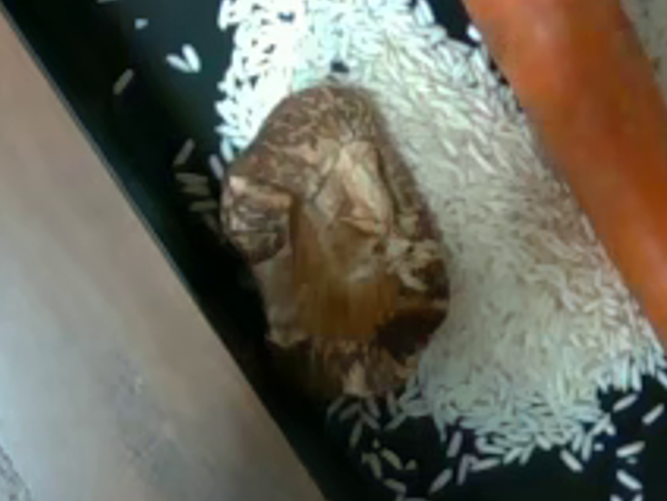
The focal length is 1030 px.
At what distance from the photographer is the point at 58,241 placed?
0.744 ft

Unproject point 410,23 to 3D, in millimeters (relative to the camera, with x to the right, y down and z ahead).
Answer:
(17, -51, 234)

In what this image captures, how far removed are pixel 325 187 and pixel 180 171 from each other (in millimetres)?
37

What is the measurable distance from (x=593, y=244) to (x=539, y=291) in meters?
0.017

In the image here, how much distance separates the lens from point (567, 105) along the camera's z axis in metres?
0.216

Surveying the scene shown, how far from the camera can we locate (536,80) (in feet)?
0.714

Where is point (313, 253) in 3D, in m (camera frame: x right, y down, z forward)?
(-0.004, 0.001, 0.212)

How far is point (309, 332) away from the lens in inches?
8.48

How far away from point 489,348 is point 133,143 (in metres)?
0.093

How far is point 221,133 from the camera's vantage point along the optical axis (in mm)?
228

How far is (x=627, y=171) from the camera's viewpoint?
21.8cm

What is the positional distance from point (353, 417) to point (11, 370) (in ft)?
0.255

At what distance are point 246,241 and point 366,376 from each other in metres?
0.038

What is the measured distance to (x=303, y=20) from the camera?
231 mm

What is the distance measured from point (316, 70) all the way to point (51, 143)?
0.199ft

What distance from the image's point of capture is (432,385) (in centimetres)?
23.5

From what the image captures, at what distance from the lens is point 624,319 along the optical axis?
9.49 inches

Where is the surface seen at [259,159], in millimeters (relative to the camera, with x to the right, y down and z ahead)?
(-15, -18, 209)
